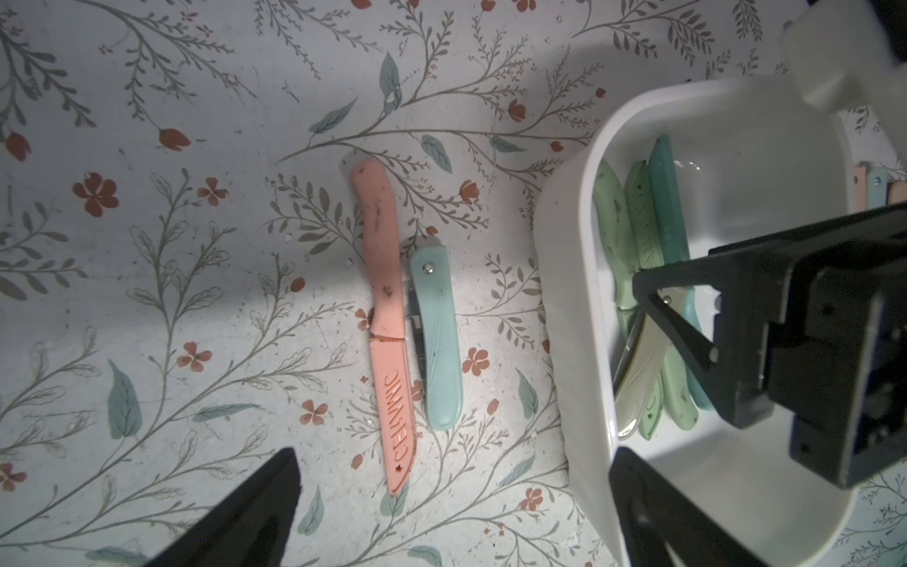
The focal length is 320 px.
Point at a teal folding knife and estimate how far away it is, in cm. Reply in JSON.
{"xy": [437, 343], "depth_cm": 17.3}
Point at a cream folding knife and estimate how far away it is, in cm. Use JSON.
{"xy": [644, 363], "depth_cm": 20.6}
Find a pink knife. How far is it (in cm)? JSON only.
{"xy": [386, 319], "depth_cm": 16.7}
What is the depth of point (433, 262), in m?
0.171
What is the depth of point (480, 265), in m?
0.186
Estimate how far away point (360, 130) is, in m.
0.166
